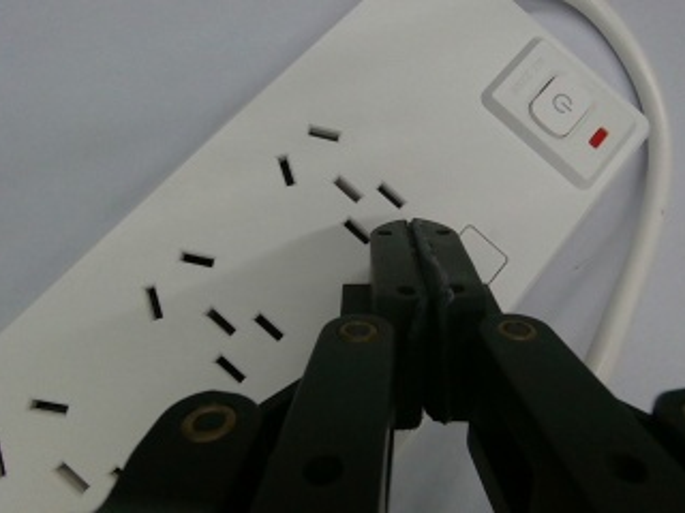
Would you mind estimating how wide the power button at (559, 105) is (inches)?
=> 0.5 inches
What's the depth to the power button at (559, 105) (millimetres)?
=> 127 millimetres
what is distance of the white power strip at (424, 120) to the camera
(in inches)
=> 4.9 inches
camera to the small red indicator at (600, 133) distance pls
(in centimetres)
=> 12.8 centimetres
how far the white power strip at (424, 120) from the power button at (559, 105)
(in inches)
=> 1.5 inches
